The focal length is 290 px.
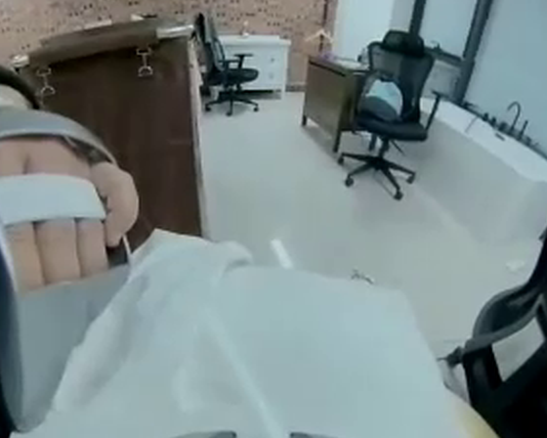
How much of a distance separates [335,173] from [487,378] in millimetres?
1998

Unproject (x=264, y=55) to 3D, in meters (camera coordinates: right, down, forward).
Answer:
(-0.105, -2.124, 3.764)

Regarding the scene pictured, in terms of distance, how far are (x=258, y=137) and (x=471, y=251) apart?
211.7 cm

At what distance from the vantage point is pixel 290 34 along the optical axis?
4.04 m

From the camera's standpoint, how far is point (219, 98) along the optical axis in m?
3.72

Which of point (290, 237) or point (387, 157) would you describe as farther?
point (387, 157)

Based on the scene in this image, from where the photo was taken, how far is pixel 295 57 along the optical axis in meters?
4.22

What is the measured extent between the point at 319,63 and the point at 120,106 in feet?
8.34

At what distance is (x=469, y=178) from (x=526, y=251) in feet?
2.28

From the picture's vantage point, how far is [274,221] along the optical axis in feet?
6.13

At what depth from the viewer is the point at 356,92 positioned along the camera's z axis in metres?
2.35

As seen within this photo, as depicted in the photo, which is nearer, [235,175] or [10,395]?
[10,395]

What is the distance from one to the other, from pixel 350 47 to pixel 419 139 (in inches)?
96.04

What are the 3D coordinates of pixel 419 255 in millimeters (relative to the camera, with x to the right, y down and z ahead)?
(879, 190, 1678)

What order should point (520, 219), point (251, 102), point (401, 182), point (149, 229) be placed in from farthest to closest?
1. point (251, 102)
2. point (401, 182)
3. point (520, 219)
4. point (149, 229)

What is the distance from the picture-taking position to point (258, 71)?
12.636 ft

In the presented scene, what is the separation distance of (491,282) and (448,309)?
1.492ft

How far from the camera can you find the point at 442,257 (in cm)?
167.8

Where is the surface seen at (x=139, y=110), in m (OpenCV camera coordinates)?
(-0.314, -0.270, 0.679)

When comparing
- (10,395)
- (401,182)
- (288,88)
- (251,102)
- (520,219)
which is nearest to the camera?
(10,395)

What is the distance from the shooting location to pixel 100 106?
0.64 m

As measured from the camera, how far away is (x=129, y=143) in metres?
0.71

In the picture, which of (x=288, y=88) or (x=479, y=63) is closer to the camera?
(x=479, y=63)
